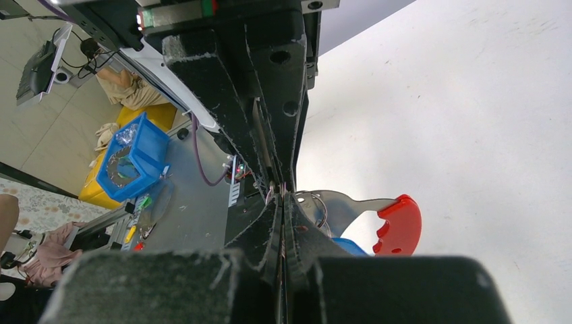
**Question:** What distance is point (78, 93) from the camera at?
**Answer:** 268.9cm or so.

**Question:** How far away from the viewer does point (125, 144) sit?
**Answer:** That's 92.9cm.

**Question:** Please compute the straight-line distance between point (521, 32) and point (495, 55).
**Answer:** Somewhere around 5.3cm.

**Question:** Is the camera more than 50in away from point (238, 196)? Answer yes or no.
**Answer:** no

